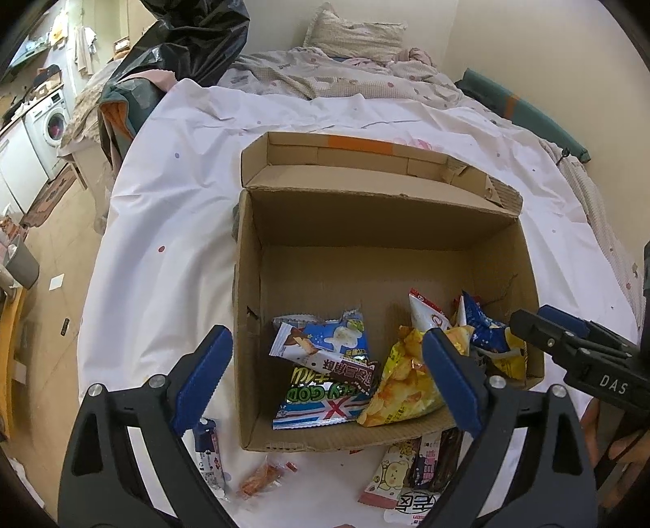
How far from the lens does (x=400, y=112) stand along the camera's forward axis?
657mm

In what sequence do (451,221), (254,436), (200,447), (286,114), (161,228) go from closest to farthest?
(254,436) → (200,447) → (451,221) → (161,228) → (286,114)

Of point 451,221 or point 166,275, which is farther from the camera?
point 166,275

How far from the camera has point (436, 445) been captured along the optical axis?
17.6cm

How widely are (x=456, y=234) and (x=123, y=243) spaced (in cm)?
41.4

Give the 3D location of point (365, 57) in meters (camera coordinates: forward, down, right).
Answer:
(1.085, -1.177, 0.225)

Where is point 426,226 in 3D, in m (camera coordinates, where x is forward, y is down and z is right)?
(0.240, -0.034, 0.103)

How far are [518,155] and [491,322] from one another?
66.2 cm

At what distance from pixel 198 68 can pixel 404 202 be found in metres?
0.621

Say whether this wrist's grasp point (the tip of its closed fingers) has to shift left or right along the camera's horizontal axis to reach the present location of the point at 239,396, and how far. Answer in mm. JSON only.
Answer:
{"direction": "left", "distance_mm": 51}

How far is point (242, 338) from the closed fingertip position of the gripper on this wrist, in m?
0.061

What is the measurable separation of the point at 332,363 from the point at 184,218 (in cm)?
29.1

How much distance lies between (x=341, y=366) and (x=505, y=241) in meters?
0.231

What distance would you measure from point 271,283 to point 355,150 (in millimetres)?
224

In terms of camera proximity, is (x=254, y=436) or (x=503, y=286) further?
(x=503, y=286)

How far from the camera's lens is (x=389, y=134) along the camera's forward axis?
531 millimetres

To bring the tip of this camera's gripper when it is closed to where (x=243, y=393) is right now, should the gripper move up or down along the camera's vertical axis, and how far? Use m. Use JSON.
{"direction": "down", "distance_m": 0.051}

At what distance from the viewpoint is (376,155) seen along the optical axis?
34.3 cm

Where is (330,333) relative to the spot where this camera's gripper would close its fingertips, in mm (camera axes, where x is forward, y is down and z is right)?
(71, 26, 4)

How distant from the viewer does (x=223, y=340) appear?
10.1 cm

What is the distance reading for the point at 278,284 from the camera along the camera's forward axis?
25.7 centimetres

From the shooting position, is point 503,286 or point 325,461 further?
point 503,286

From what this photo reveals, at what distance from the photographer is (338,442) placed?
0.442 ft

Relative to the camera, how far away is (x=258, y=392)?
0.606 feet

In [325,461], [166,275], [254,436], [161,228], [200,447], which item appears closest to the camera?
[254,436]

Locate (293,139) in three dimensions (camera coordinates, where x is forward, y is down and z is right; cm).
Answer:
(31.8, -16.8, -4.5)

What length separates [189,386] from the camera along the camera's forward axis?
6.7cm
